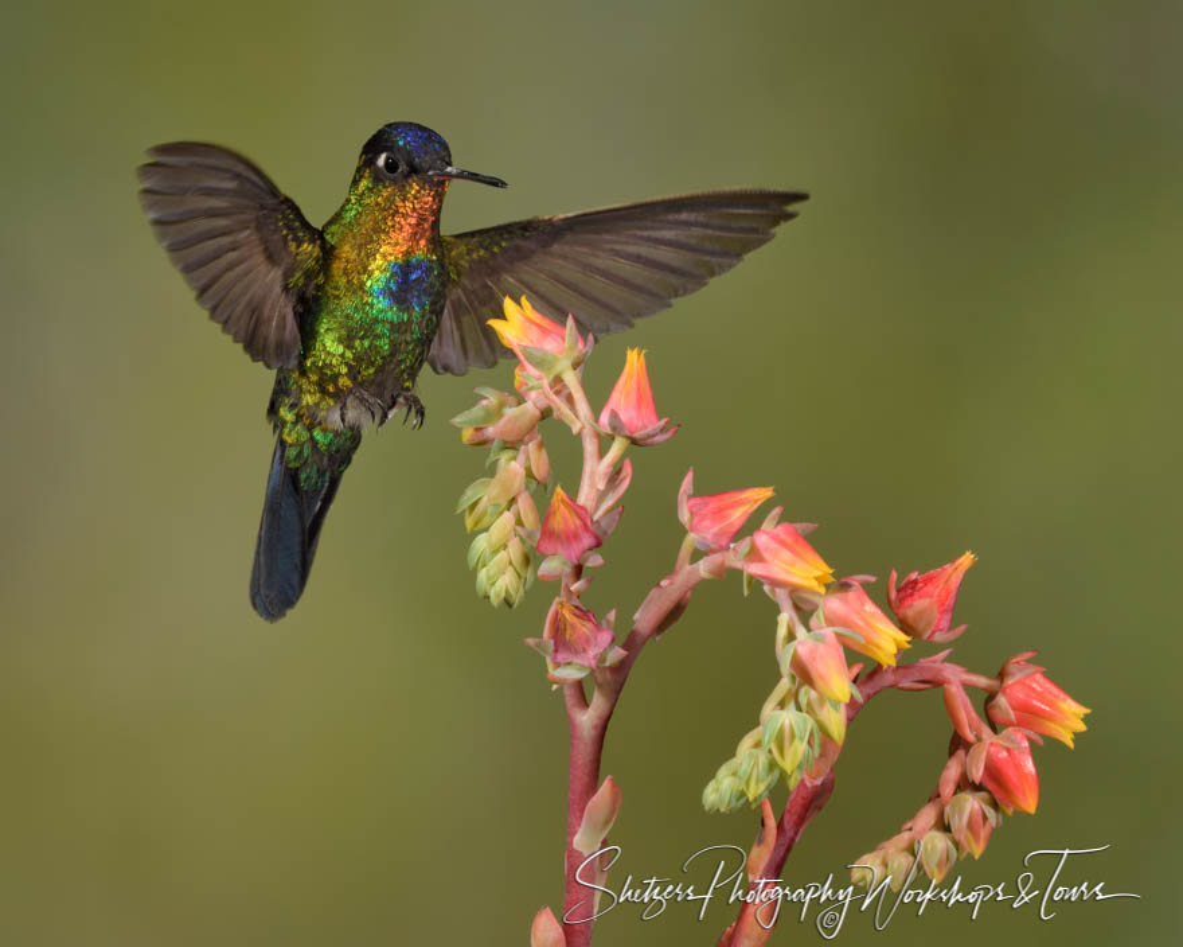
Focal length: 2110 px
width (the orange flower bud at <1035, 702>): 0.8 cm
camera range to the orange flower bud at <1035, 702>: 31.8 cm
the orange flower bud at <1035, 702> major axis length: 1.5 cm
